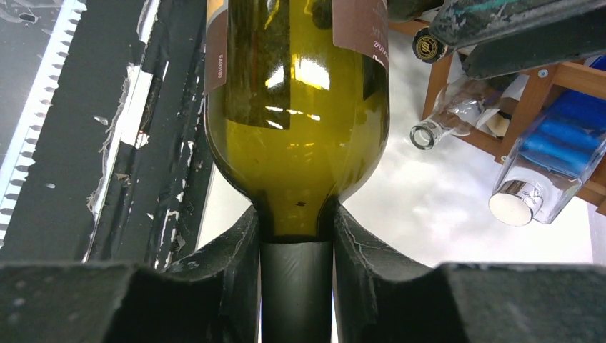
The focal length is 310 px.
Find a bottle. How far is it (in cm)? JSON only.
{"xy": [297, 80], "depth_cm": 9.7}
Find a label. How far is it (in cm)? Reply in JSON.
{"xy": [360, 19], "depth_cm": 10.3}
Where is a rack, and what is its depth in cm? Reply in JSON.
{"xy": [569, 75], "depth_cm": 28.5}
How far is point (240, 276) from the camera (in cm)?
8.5
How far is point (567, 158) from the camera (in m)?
0.261
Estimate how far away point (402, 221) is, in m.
0.385
